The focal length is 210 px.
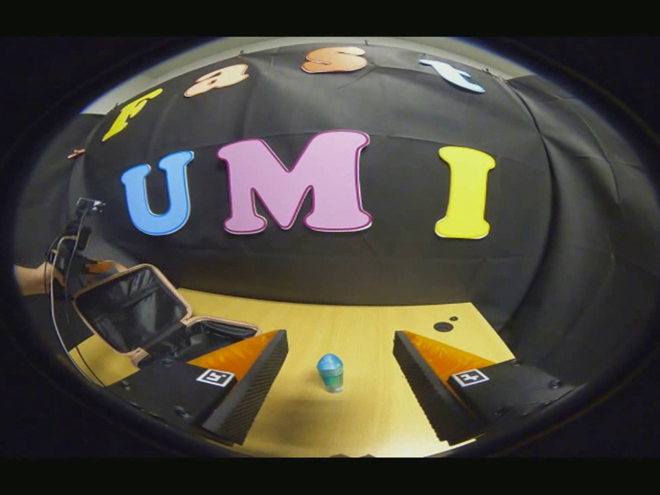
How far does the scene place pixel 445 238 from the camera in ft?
1.499

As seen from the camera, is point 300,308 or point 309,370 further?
point 300,308

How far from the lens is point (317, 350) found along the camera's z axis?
42.7 cm

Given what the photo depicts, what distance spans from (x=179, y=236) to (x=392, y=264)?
2.109ft

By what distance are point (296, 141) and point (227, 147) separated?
0.573 feet

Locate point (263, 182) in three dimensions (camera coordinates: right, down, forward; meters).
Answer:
(-0.150, -0.170, 0.434)

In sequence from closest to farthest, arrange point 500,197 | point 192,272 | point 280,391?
1. point 280,391
2. point 500,197
3. point 192,272

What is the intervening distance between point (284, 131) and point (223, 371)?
476mm

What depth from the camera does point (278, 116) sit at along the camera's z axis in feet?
1.186

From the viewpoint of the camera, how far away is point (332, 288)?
0.566m

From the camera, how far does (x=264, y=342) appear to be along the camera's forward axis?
0.118 metres

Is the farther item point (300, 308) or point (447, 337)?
point (300, 308)

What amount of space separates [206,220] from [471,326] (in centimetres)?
83.2

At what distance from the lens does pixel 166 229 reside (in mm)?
512

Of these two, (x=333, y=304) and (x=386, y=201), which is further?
(x=333, y=304)

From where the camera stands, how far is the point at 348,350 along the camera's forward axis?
0.426 meters

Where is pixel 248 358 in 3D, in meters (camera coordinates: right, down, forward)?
(-0.046, 0.068, 0.092)

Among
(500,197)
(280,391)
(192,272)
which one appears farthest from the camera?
(192,272)

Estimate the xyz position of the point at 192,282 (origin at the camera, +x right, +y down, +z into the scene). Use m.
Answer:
(-0.504, 0.130, 0.622)

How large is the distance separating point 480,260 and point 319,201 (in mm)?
472

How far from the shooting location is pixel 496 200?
389 mm

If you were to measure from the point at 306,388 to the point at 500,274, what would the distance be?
0.660 meters

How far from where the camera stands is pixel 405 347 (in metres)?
0.108
